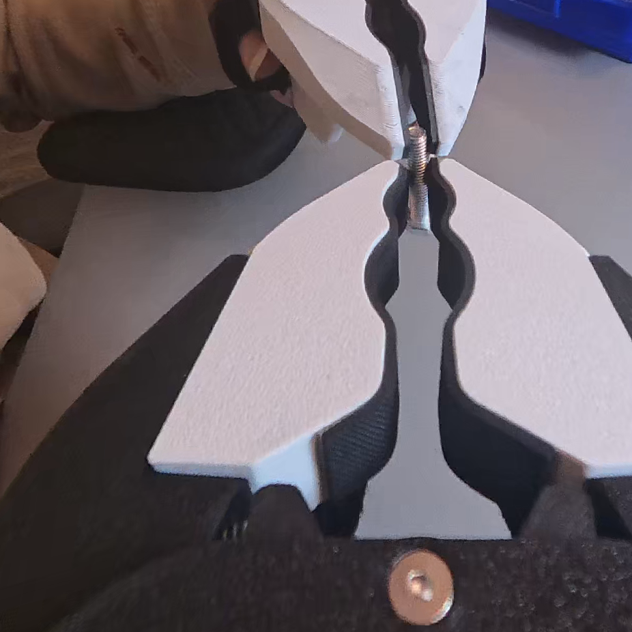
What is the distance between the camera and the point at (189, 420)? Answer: about 7.7 cm
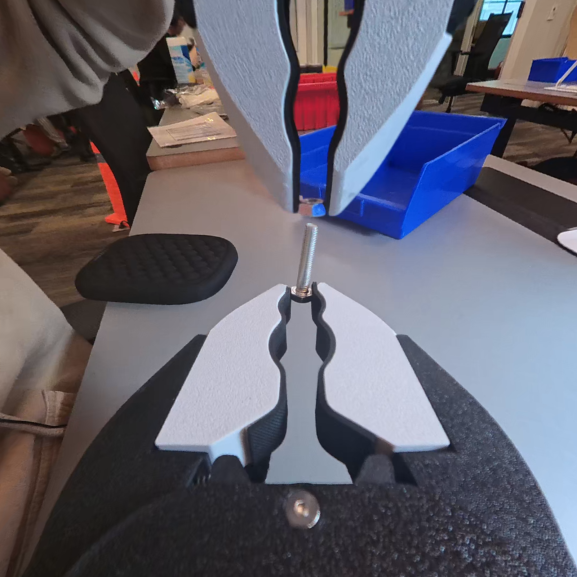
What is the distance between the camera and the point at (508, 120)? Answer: about 201.2 cm
